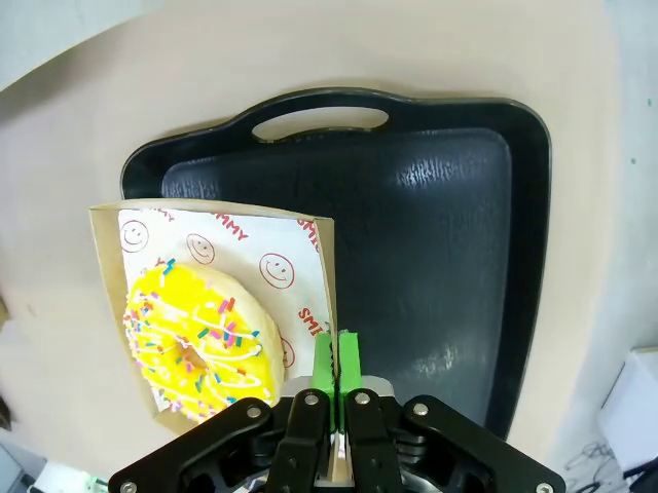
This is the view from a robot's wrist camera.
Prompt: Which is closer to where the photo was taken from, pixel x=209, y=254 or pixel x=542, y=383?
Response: Pixel x=209, y=254.

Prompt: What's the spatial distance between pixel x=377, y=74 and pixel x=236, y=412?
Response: 20.4 cm.

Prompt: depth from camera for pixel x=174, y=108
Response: 22.9 cm.

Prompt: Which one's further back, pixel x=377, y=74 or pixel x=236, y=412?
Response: Pixel x=377, y=74.

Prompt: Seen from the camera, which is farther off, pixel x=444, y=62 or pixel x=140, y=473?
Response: Pixel x=444, y=62.

